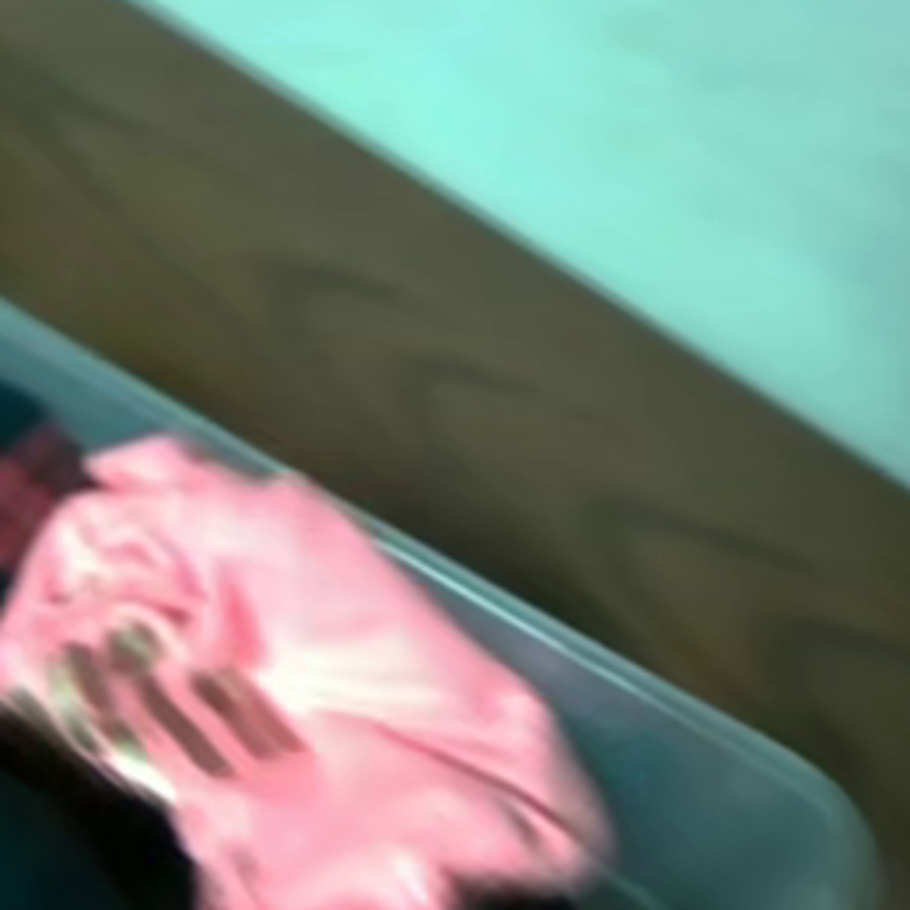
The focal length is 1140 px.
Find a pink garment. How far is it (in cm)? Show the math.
Location: (229, 652)
Endpoints: (173, 822), (422, 591)
Span in pixels = sqrt((422 - 173)**2 + (822 - 591)**2) = 340 px
Actual span ~ 9.6 cm
Depth = focal length * actual span / span in pixels = 1140 * 9.6 / 340 = 32.2 cm
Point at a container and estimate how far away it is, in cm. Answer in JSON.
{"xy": [743, 883], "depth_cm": 33.6}
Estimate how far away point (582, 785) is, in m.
0.33
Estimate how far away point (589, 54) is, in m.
0.49
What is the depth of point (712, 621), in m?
0.48
